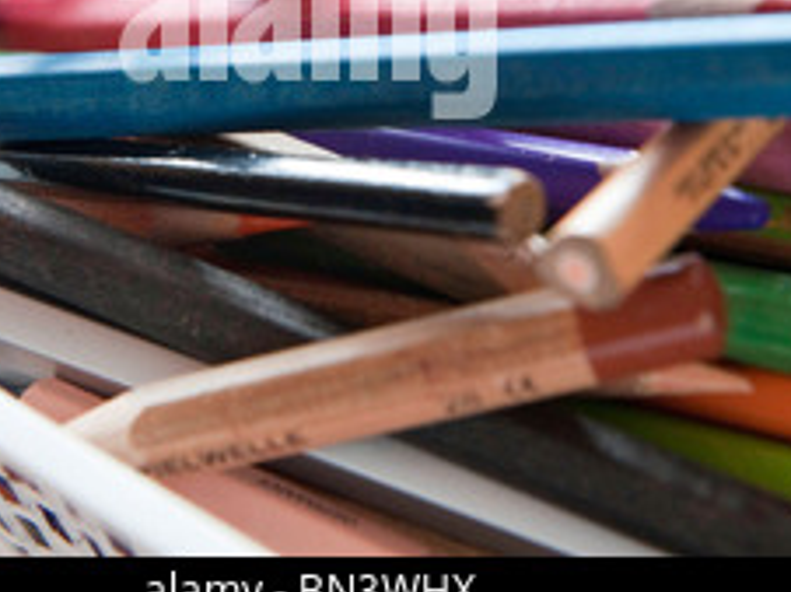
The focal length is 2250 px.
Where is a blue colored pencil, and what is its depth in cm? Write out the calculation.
Location: (533, 159)
Edge pixels: (302, 131), (768, 211)
Apparent size = √((768 - 302)² + (211 - 131)²) = 473 px
Physical size ≈ 5.2 cm
Depth = focal length × physical size / apparent size = 2250 × 5.2 / 473 = 24.7 cm
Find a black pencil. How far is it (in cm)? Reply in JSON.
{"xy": [274, 324], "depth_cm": 24.2}
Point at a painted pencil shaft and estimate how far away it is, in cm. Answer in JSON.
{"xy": [365, 5], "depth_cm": 25.7}
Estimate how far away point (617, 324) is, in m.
0.216
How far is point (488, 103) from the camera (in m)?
0.226
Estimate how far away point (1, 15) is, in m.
0.327
